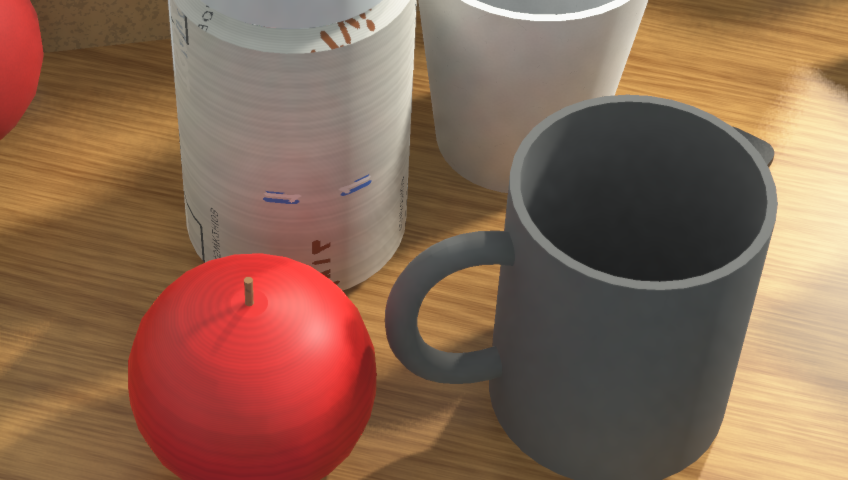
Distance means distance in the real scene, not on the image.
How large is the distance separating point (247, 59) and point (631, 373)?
145 mm

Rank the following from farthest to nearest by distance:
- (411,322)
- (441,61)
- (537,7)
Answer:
1. (537,7)
2. (441,61)
3. (411,322)

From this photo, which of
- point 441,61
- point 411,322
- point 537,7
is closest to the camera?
point 411,322

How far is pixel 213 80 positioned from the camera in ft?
1.85

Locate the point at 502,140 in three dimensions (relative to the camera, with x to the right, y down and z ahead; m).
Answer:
(0.027, -0.034, 0.647)

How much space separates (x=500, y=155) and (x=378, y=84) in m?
0.10

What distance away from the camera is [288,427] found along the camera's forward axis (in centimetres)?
53.6

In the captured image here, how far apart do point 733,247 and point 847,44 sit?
0.18 metres

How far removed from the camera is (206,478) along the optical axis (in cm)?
54.7

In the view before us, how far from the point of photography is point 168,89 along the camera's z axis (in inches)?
27.56

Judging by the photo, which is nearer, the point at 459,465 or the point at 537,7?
the point at 459,465

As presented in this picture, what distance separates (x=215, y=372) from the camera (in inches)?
20.98

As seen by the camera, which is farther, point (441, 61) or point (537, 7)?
point (537, 7)

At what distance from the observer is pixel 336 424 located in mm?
545

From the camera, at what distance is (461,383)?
587 millimetres

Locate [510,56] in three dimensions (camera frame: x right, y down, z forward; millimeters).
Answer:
(28, -60, 609)

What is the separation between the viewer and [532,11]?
2.250ft

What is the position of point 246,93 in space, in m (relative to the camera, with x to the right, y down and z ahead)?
(-0.053, -0.044, 0.559)

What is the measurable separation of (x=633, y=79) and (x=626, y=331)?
0.665 feet

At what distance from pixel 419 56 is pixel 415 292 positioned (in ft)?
0.62

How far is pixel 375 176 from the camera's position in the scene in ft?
1.97

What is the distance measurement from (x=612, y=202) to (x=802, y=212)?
102 millimetres

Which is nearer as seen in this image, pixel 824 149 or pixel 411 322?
pixel 411 322
